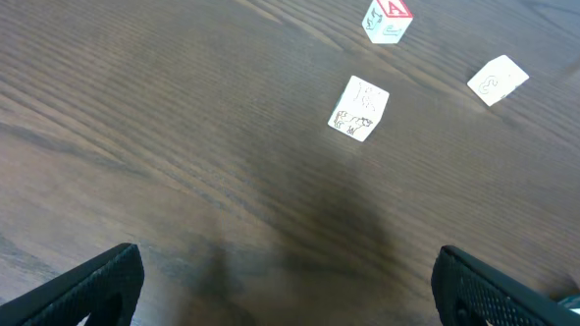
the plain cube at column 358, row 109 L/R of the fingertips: right
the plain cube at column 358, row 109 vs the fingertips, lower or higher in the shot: higher
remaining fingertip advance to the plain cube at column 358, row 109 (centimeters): 14
